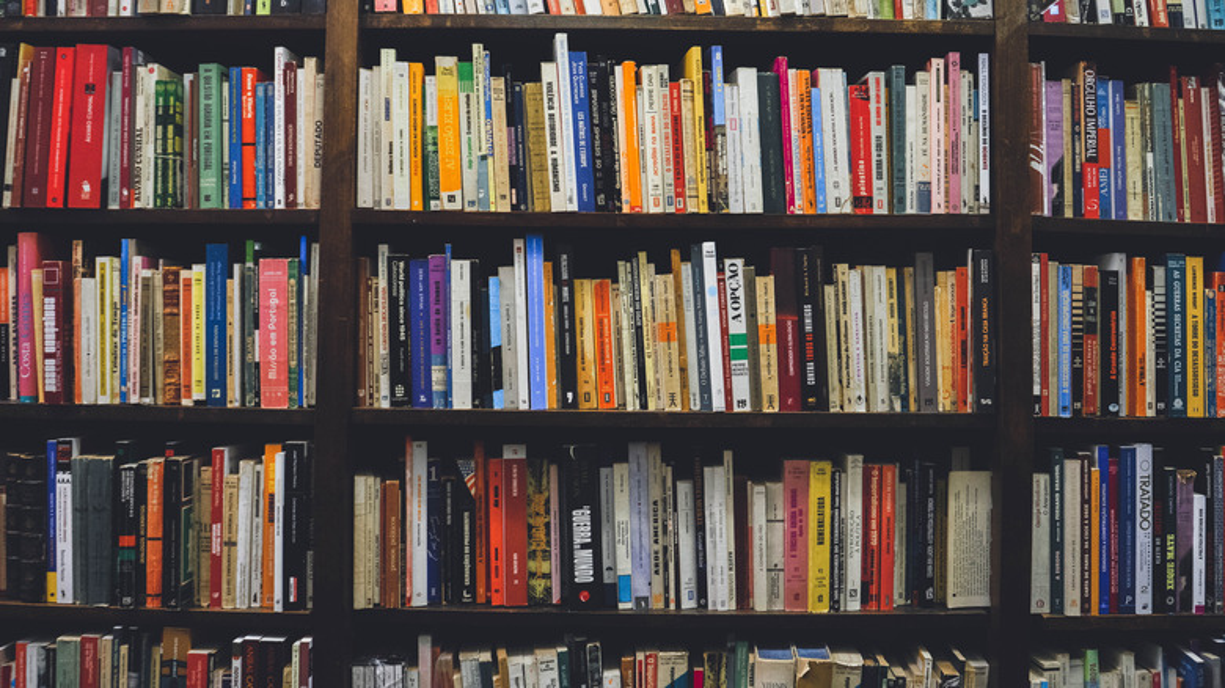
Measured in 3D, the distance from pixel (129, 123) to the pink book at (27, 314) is 29.9cm.
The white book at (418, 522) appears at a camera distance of 116.3cm.
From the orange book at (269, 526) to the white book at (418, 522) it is 20.3cm.
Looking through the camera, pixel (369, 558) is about 115.4cm away.
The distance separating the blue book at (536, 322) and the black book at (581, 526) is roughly 28.8cm.
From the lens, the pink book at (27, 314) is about 115.7cm away.
